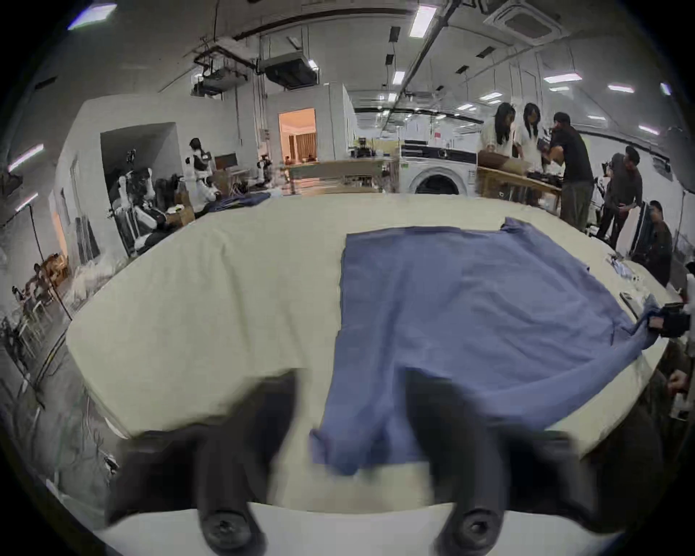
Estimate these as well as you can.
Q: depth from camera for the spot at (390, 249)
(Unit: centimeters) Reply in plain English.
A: Close to 37.7 cm.
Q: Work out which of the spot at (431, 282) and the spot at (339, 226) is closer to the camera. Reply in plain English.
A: The spot at (431, 282), I think.
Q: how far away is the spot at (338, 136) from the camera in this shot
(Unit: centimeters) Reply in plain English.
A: Its depth is about 500.7 cm.
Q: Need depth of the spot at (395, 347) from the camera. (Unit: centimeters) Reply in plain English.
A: About 20.8 cm from the camera.
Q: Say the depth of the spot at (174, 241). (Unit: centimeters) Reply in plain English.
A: Roughly 54.9 cm.
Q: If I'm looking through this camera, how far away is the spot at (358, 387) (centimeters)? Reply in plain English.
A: The depth is 17.4 cm.
